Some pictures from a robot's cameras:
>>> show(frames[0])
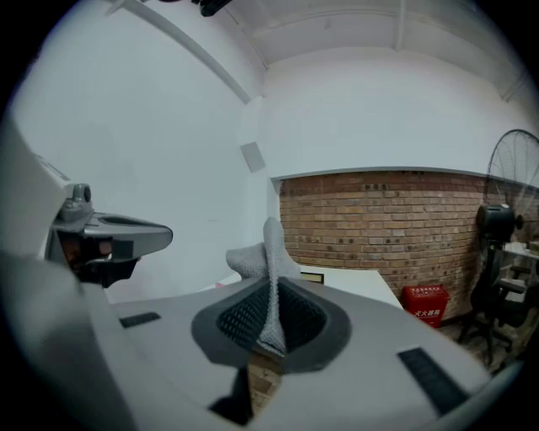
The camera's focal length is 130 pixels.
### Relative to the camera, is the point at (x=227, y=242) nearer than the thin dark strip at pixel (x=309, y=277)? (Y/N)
N

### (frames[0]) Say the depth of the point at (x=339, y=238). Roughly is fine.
916 mm

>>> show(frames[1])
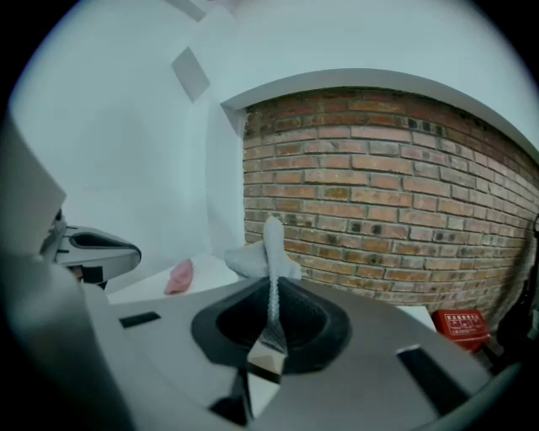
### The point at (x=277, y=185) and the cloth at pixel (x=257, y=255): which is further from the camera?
The point at (x=277, y=185)

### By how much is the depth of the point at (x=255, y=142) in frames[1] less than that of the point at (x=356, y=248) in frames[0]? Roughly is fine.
310 mm

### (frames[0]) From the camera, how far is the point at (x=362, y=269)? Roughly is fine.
824 mm

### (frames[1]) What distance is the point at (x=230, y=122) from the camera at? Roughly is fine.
498 mm

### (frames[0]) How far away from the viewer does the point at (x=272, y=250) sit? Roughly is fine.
116 mm

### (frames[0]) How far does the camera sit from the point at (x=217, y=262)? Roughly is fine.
691 mm

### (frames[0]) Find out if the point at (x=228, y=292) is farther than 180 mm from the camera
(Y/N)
N

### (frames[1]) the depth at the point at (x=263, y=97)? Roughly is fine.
419 mm

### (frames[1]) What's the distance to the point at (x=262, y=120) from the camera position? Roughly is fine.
511 mm

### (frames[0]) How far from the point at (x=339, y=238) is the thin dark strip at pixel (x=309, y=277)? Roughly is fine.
454 mm

